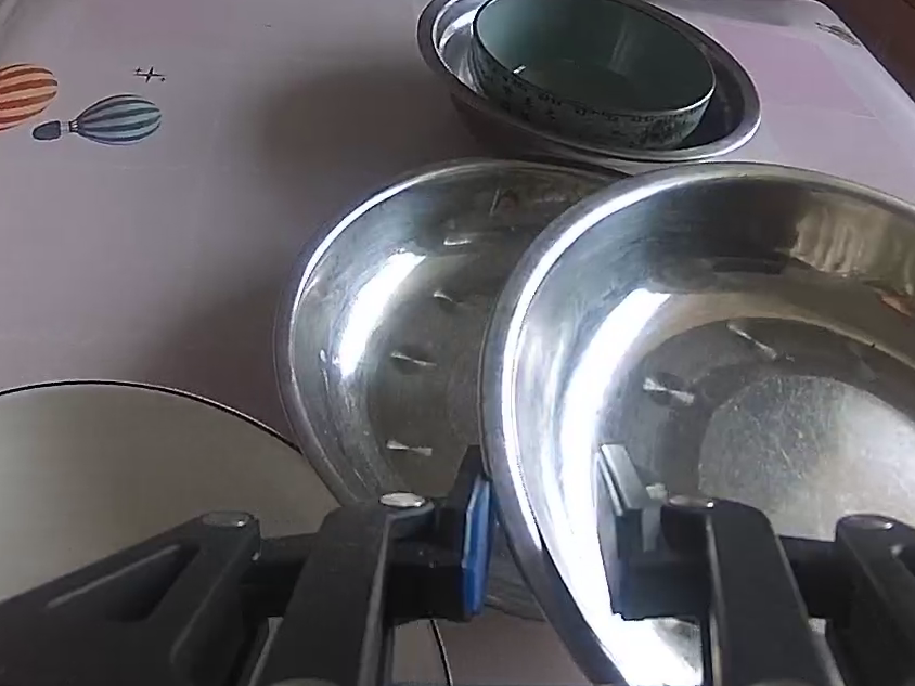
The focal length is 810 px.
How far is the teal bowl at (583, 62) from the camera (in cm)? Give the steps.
Actual size ≈ 11.3 cm
Edge pixels: (473, 25), (708, 103)
Size in the image = √((708 − 473)² + (103 − 25)²) = 248 px
Distance = focal length × actual size / size in the image = 810 × 11.3 / 248 = 36.9 cm
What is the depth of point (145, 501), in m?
0.20
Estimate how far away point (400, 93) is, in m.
0.40
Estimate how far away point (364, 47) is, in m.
0.42
